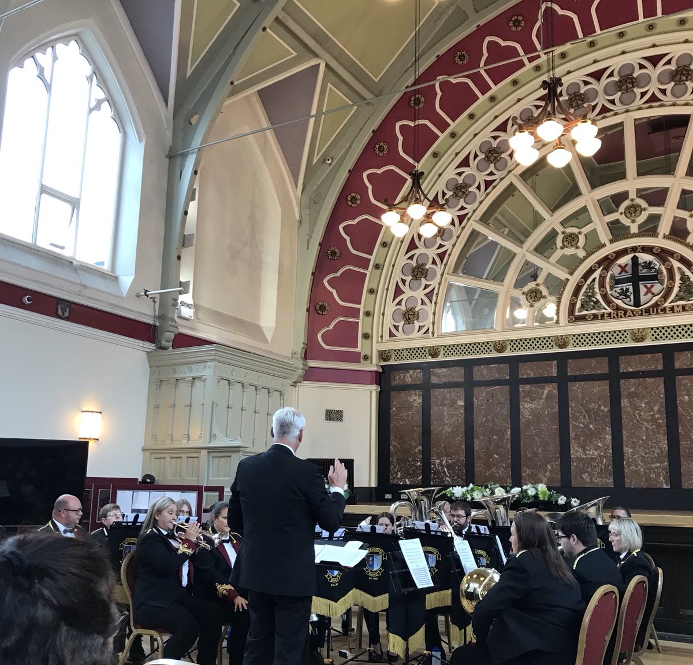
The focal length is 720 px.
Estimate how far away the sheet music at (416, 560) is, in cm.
525.0
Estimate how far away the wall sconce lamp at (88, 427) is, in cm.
927.3
